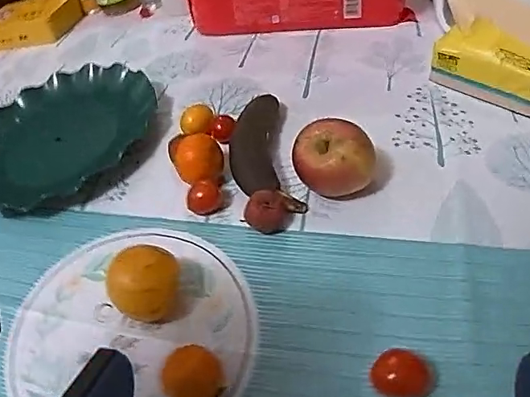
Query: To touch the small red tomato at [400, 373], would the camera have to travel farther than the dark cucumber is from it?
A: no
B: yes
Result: A
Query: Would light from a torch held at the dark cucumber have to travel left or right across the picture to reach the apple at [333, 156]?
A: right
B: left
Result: A
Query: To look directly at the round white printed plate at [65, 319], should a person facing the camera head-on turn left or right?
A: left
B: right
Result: B
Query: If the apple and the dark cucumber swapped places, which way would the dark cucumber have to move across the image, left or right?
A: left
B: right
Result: B
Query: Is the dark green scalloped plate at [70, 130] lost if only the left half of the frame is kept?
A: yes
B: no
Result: B
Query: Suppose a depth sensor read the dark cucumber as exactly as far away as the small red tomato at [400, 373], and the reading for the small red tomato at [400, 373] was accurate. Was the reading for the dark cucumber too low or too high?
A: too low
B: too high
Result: A
